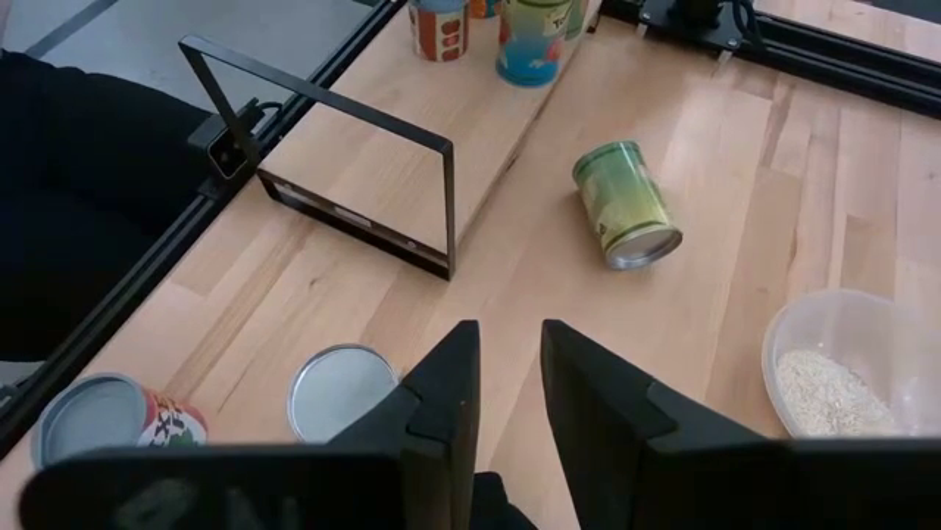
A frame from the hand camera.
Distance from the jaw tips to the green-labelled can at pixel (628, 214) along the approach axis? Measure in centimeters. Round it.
Roughly 29 cm ahead of the tips.
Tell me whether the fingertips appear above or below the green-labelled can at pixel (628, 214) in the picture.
The fingertips appear below the green-labelled can at pixel (628, 214) in the picture.
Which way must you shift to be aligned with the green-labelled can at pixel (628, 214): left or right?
right
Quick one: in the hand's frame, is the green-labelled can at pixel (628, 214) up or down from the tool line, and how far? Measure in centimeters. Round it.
It's 4 cm down in the gripper's frame.
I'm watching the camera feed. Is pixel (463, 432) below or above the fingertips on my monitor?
Pixel (463, 432) appears below the fingertips in the picture.
